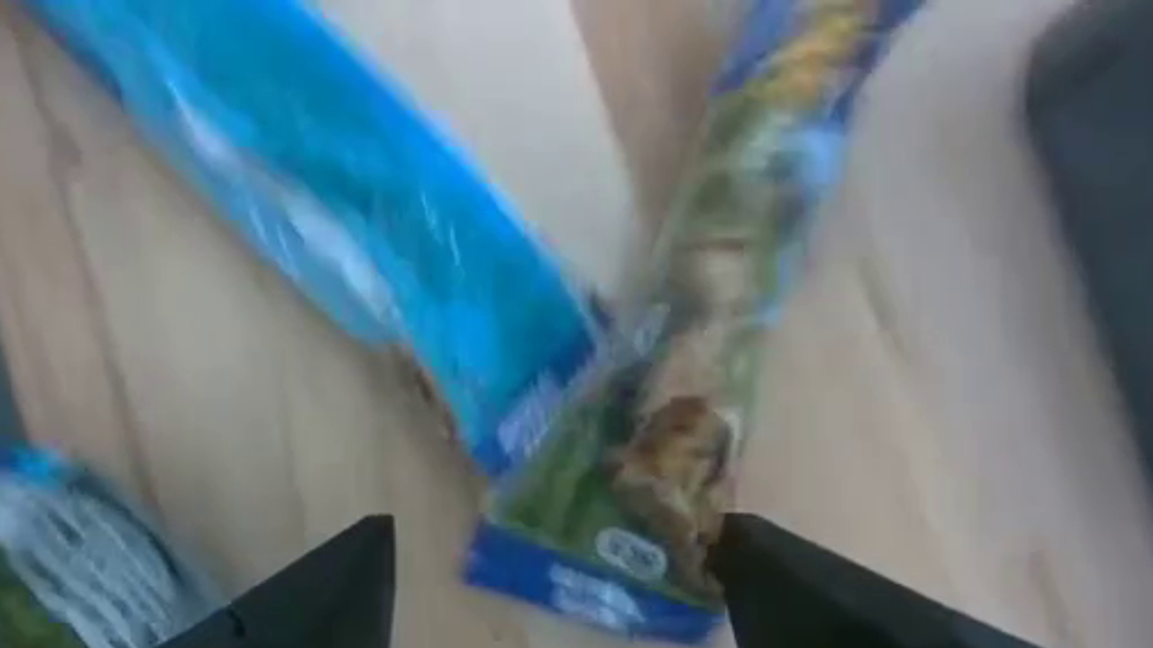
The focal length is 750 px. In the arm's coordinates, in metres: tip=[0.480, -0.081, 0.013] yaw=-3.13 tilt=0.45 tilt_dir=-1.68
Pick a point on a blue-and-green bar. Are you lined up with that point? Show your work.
Blue-and-green bar: at (657, 447)
Where the gripper would land: (562, 544)
Gap right in the picture ≈ 0.013 m
Gap up in the picture ≈ 0.014 m
Picture right, in the arm's axes = (cos(yaw), sin(yaw)) = (cos(-3.13), sin(-3.13)) = (-1.000, -0.012)
Picture up, in the arm's axes = (-sin(yaw), cos(yaw)) = (0.012, -1.000)
Move = gap right × picture right + gap up × picture up = 0.013 × (-1.000, -0.012) + 0.014 × (0.012, -1.000) = (-0.013, -0.014) m
New position = tip + move = (0.480, -0.081) + (-0.013, -0.014) = (0.467, -0.095) m
Length of the move = √((-0.013)² + (-0.014)²) = 0.019 m
Lined up (within 0.02 m)? 0.019 < 0.02, so yes
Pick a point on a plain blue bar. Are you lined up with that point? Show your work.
Plain blue bar: at (328, 195)
Where the gripper would land: (562, 544)
Gap right in the picture ≈ -0.035 m
Gap up in the picture ≈ 0.051 m
Picture right, in the arm's axes = (cos(yaw), sin(yaw)) = (cos(-3.13), sin(-3.13)) = (-1.000, -0.012)
Picture up, in the arm's axes = (-sin(yaw), cos(yaw)) = (0.012, -1.000)
Move = gap right × picture right + gap up × picture up = -0.035 × (-1.000, -0.012) + 0.051 × (0.012, -1.000) = (0.036, -0.051) m
New position = tip + move = (0.480, -0.081) + (0.036, -0.051) = (0.516, -0.132) m
Length of the move = √(0.036² + (-0.051)²) = 0.062 m
Lined up (within 0.02 m)? 0.062 ≥ 0.02, so no
